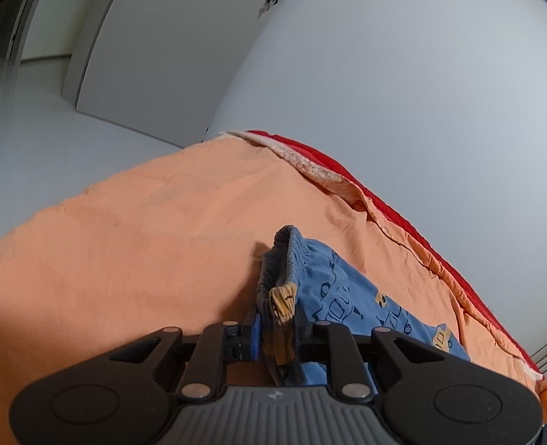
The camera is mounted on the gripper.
> Given 38 cm, is the orange bed sheet at (126, 248) nearer the camera than that? (Y/N)
Y
> What's the camera's distance to the spot at (440, 85) (centimeters)? Leave out the unit.
103.4
> Tell me the distance from the camera to the spot at (99, 132). In centimeters, please. Leave out the unit.
120.5
> Q: distance between the orange bed sheet at (126, 248) and the spot at (440, 85) (centimeters)? Leave out the unit.
142.9
